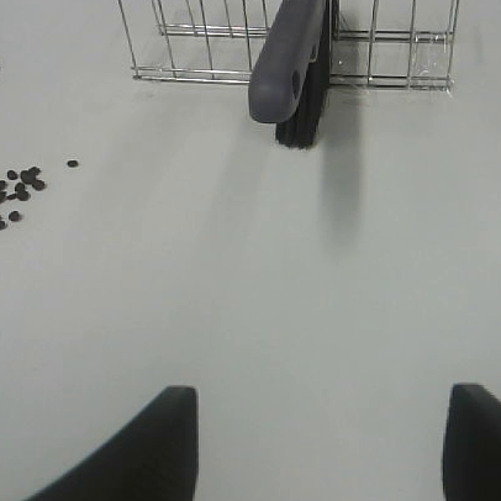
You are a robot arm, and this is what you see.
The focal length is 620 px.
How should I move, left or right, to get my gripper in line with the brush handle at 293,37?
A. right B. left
B
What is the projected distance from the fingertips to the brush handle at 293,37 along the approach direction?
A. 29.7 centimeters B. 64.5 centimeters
A
